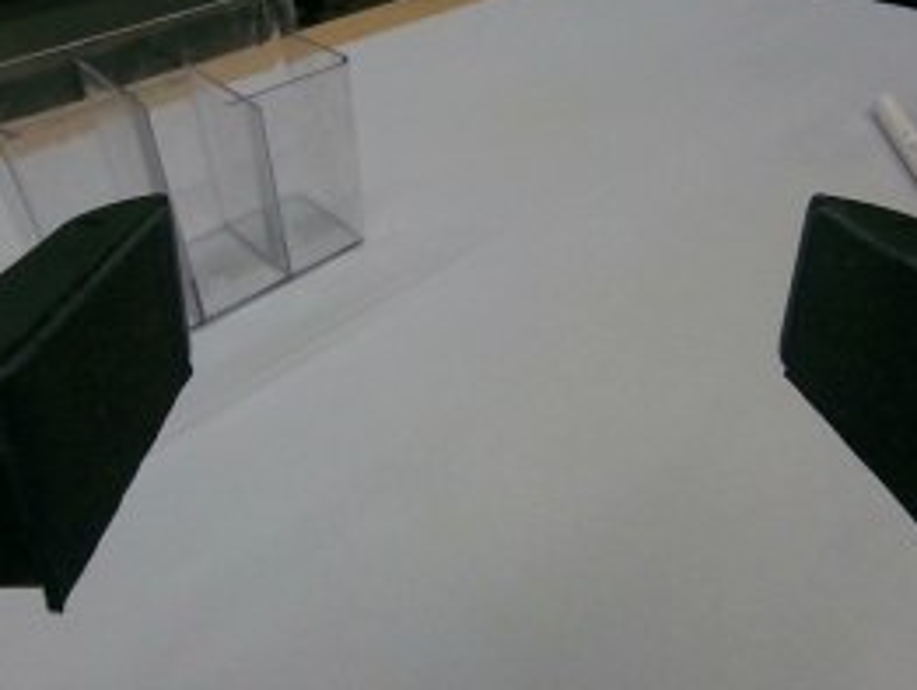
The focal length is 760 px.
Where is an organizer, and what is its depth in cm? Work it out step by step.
Location: (190, 106)
Endpoints: (28, 214), (351, 121)
Size in the image = √((351 - 28)² + (214 - 121)²) = 336 px
Real size ≈ 12.4 cm
Distance from the camera = focal length · real size / size in the image = 760 · 12.4 / 336 = 28.0 cm
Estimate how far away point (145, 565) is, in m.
0.224
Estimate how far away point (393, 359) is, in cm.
29.1
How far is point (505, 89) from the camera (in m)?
0.485
